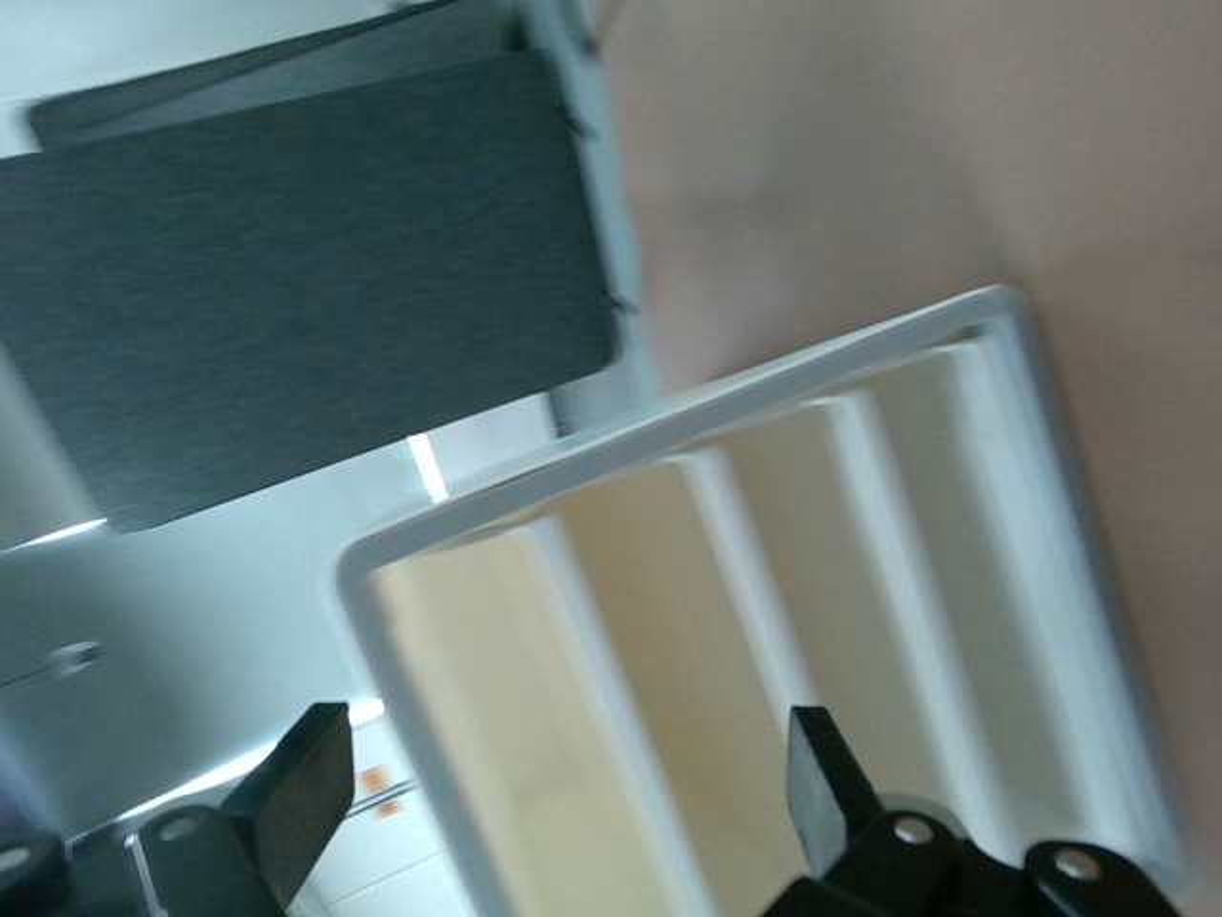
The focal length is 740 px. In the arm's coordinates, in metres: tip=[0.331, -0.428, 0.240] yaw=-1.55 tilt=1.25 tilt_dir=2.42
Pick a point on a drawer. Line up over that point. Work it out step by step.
Drawer: at (487, 726)
Spot straight below the gripper: right of the image
Gap right in the image ≈ -0.049 m
Gap up in the image ≈ -0.085 m
Image right, in the arm's axes = (cos(yaw), sin(yaw)) = (cos(-1.55), sin(-1.55)) = (0.021, -1.000)
Image up, in the arm's axes = (-sin(yaw), cos(yaw)) = (1.000, 0.021)
Move = gap right * image right + gap up * image up = -0.049 * (0.021, -1.000) + (-0.085) * (1.000, 0.021) = (-0.086, 0.047) m
New position = tip + move = (0.331, -0.428) + (-0.086, 0.047) = (0.245, -0.381) m
Length of the move = sqrt((-0.086)^2 + 0.047^2) = 0.098 m
Lined up to begin with (within 0.02 m)? 0.098 >= 0.02, so no
